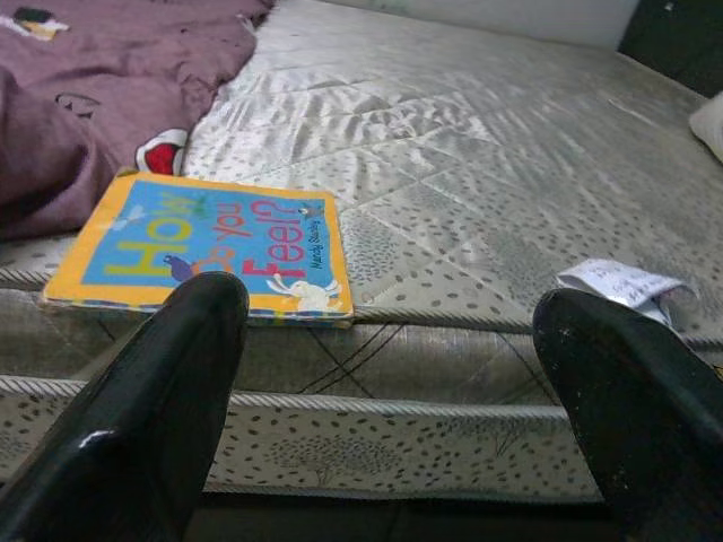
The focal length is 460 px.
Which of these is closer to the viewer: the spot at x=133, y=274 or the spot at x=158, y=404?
Going with the spot at x=158, y=404.
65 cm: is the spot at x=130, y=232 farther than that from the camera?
No
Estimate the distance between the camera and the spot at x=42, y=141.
Maybe 33.4 cm.
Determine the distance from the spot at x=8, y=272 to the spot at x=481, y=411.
Around 34.2 cm, point to point.
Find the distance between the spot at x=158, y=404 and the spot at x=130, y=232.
That's roughly 30.8 cm.
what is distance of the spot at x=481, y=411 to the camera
34.0 cm or so.
